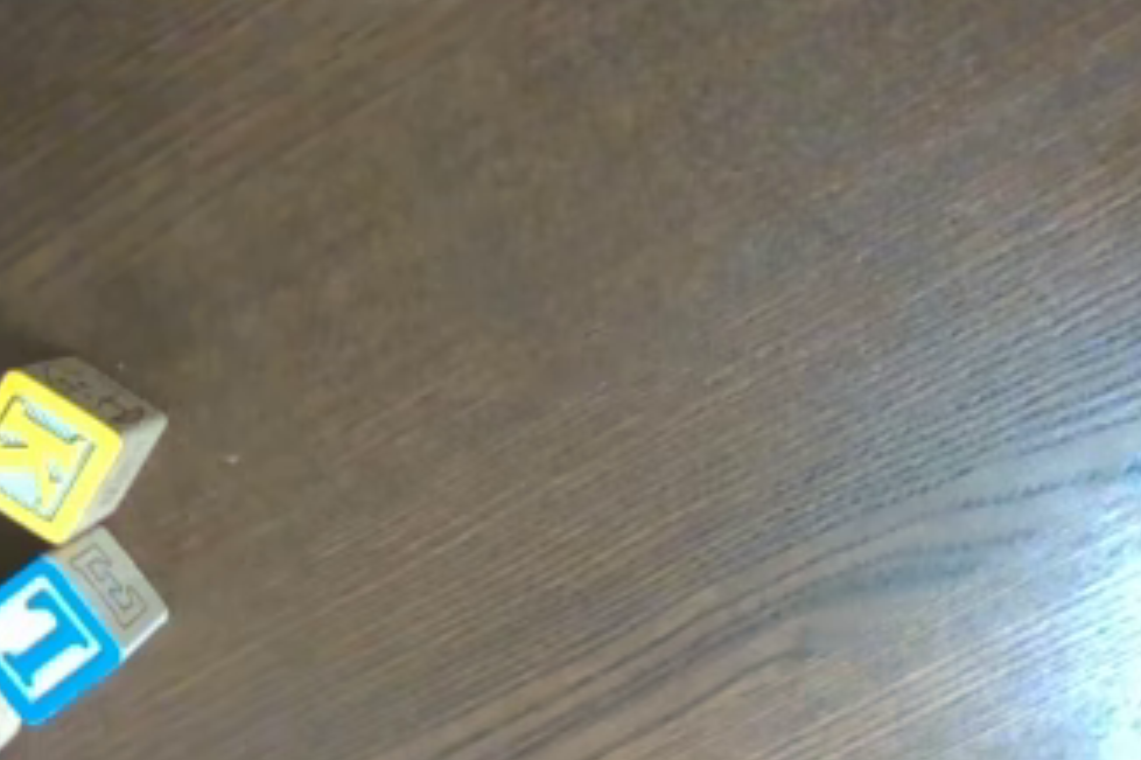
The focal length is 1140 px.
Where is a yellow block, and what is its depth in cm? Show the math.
Pixel: (40, 457)
Endpoints: (7, 512), (71, 404)
Span in pixels = √((71 - 7)² + (512 - 404)²) = 126 px
Actual span ≈ 3.0 cm
Distance from the camera = focal length × actual span / span in pixels = 1140 × 3.0 / 126 = 27.1 cm
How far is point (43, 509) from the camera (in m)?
0.256
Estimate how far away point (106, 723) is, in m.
0.294
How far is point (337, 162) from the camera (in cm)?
27.5
